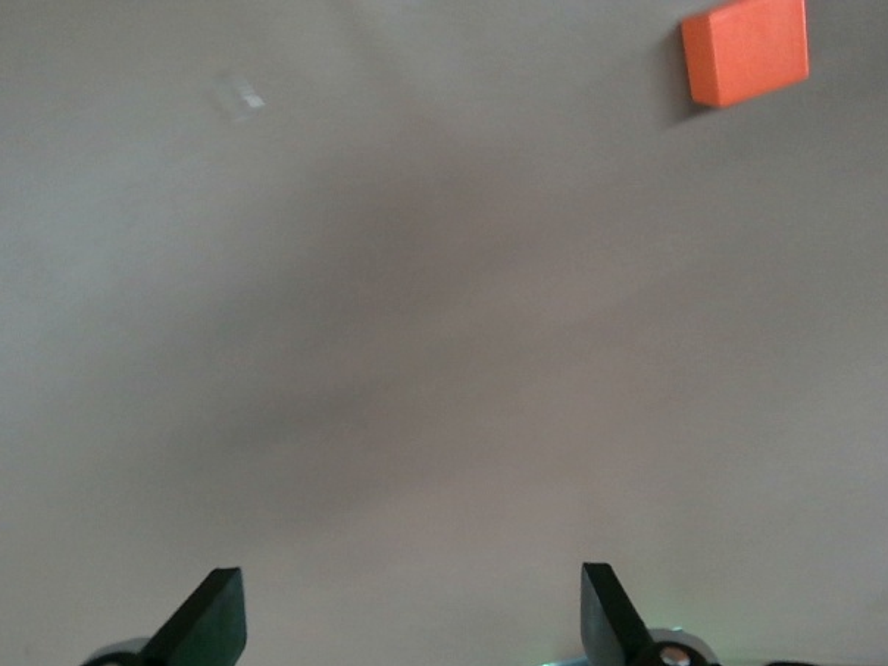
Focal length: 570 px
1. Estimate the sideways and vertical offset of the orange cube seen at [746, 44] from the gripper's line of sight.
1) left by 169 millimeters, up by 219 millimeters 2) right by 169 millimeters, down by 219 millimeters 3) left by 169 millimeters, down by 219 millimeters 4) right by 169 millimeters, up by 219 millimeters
4
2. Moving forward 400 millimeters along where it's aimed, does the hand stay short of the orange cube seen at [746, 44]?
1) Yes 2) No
2
